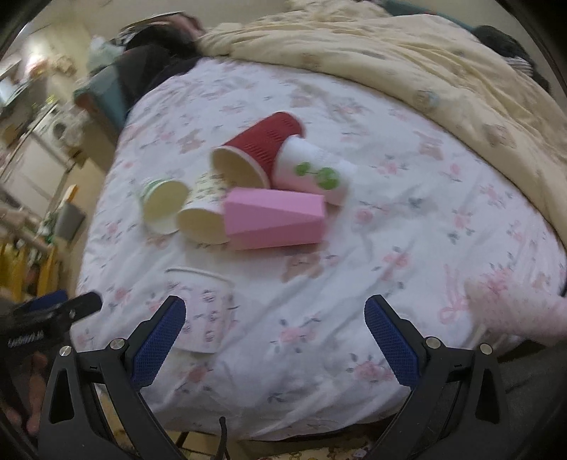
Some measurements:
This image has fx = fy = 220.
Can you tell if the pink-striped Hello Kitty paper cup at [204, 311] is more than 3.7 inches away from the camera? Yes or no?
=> Yes.
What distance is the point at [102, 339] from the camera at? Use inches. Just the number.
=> 7.8
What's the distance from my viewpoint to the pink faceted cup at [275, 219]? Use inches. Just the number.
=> 8.0
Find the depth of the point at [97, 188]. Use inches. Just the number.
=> 48.0
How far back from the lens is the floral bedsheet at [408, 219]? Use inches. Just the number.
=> 8.7
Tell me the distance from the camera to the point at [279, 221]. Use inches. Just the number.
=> 8.0
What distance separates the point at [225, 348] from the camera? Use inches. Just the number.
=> 7.5
